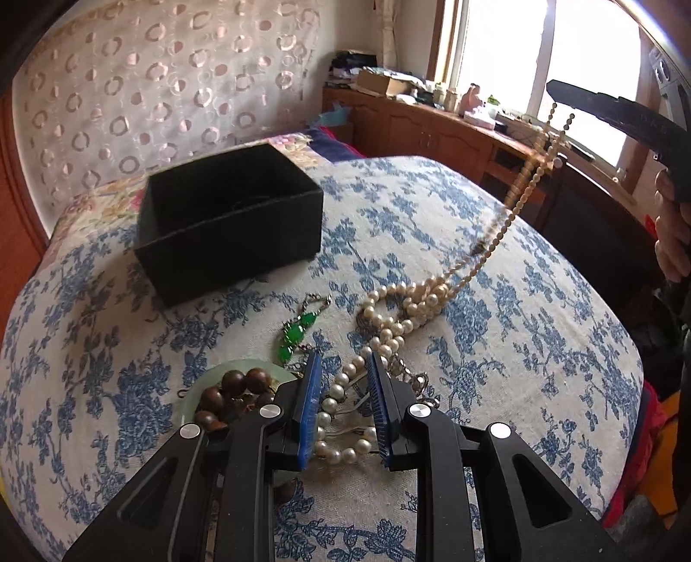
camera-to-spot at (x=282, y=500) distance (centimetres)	9.7
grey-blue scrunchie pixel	Not in view
